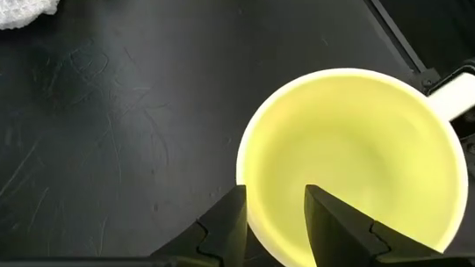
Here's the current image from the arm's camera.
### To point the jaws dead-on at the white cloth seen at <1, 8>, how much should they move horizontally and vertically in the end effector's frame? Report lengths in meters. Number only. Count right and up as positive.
[-0.211, 0.085]

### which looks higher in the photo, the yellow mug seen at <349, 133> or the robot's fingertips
the yellow mug seen at <349, 133>

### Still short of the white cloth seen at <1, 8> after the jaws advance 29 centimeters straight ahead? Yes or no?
no

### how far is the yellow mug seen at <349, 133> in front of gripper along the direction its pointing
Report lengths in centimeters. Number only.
6.0

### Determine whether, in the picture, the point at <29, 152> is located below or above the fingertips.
above

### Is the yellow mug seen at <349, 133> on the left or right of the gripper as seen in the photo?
right

